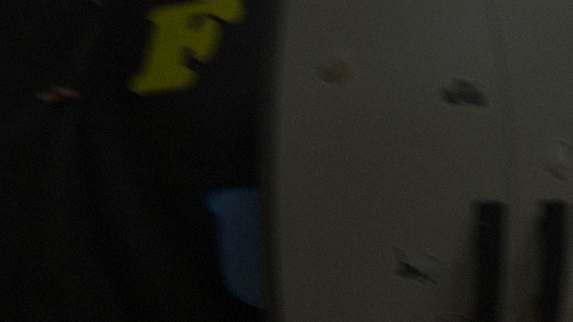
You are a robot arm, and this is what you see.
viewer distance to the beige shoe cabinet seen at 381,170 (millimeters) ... 346
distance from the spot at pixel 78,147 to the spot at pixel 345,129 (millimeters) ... 806
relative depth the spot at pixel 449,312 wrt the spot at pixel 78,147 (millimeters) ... -553
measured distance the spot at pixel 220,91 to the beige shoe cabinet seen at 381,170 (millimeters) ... 585
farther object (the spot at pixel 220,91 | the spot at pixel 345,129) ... spot at pixel 220,91
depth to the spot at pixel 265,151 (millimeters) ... 383
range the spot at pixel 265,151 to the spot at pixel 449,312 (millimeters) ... 275
